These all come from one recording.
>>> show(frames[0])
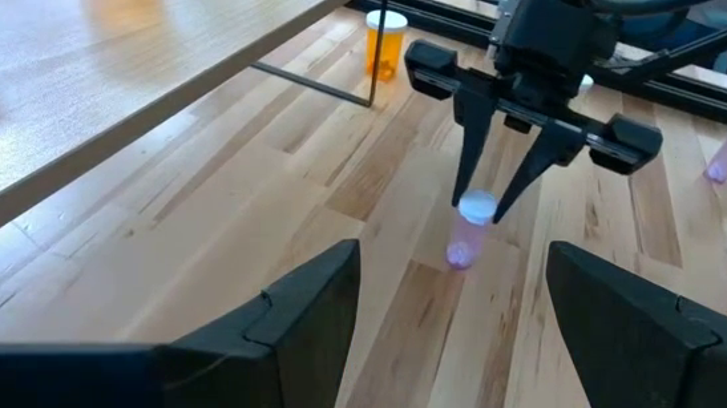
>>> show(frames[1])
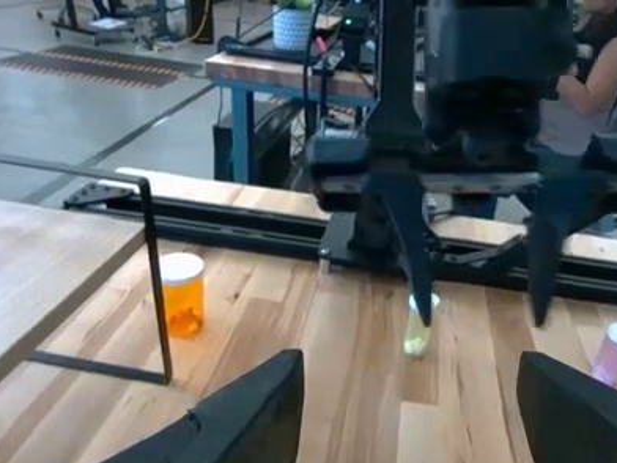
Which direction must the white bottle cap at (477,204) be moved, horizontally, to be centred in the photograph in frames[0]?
left
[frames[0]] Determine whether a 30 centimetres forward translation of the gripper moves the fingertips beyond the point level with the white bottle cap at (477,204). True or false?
true
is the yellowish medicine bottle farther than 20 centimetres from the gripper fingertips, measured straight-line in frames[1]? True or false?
true
